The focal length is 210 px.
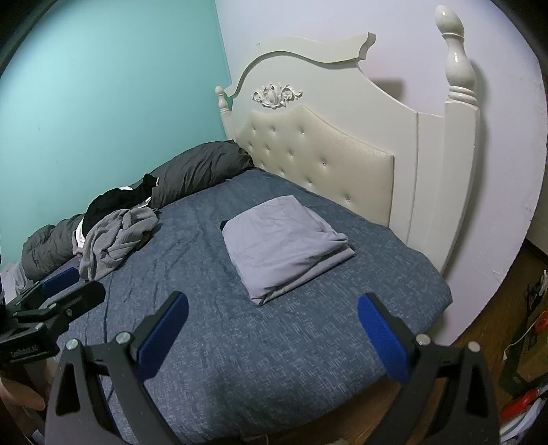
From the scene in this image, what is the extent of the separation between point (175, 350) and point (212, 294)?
170mm

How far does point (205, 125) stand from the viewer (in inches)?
47.35

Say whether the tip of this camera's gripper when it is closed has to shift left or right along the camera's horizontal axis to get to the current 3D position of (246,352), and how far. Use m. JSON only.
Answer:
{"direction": "left", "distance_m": 0.051}

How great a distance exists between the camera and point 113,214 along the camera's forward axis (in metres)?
0.77

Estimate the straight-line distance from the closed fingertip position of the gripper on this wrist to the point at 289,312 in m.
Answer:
0.29

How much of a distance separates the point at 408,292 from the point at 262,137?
2.724ft

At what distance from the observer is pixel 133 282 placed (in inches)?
23.19

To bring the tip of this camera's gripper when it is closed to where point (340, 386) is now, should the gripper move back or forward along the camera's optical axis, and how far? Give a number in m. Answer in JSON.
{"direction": "forward", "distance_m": 0.128}

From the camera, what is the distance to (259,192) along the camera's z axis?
0.86 meters

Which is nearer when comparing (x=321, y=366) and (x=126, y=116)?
(x=321, y=366)

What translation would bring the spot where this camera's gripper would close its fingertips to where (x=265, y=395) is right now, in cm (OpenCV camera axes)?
(-1.4, 21.8, 13.6)

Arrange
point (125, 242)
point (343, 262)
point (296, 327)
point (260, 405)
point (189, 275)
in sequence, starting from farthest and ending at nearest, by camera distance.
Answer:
point (125, 242) > point (189, 275) > point (343, 262) > point (296, 327) > point (260, 405)

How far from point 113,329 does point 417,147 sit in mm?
890

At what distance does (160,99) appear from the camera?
971 millimetres

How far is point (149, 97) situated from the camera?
3.056ft

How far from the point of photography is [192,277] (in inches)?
22.10

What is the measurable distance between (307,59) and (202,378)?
803 millimetres

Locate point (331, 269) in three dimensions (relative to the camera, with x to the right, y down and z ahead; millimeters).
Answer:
(125, 72, 445)

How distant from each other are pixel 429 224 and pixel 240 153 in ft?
3.08

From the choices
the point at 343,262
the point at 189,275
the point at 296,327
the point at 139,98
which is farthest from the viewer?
the point at 139,98

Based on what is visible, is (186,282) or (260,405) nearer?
(260,405)

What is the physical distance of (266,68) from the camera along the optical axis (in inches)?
23.77

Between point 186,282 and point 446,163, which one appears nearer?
point 446,163

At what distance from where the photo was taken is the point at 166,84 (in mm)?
938

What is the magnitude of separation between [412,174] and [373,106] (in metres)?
0.18

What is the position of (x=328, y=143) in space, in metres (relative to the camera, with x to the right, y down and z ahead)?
(0.158, -0.267, 0.553)

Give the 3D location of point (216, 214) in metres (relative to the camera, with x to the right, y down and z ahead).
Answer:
(-0.229, -0.087, 0.822)
